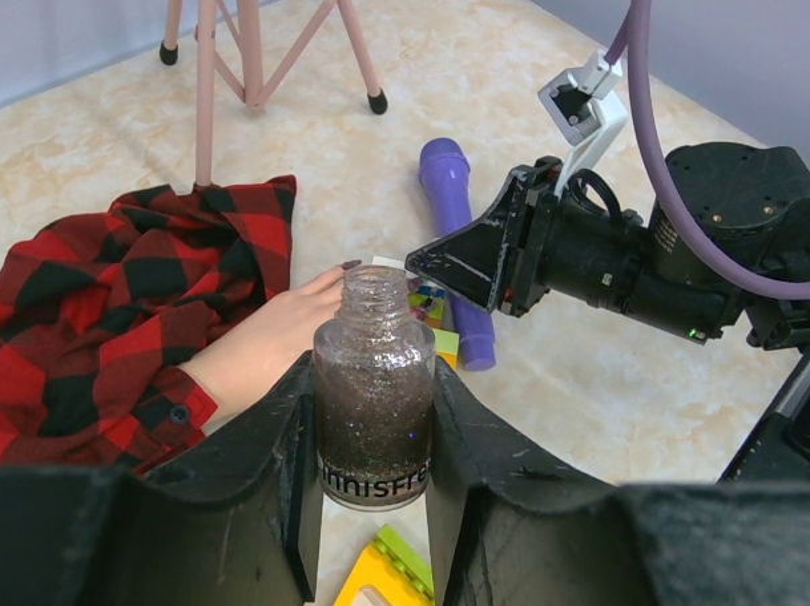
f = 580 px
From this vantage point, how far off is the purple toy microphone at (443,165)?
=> 534 mm
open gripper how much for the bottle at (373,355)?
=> 22 mm
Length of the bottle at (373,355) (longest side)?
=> 48 mm
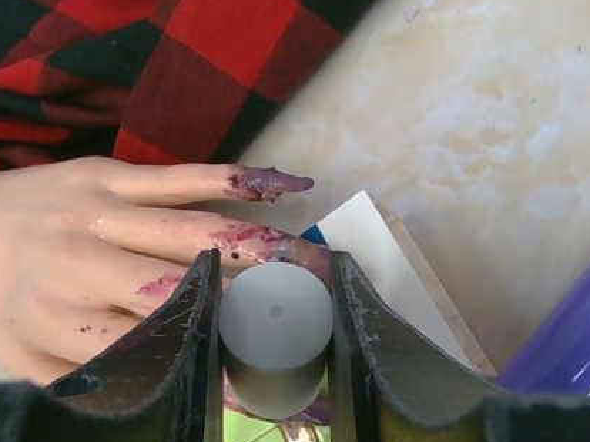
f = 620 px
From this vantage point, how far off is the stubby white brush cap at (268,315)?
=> 103 mm
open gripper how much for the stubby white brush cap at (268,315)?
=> 16 mm
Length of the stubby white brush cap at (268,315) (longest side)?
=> 30 mm
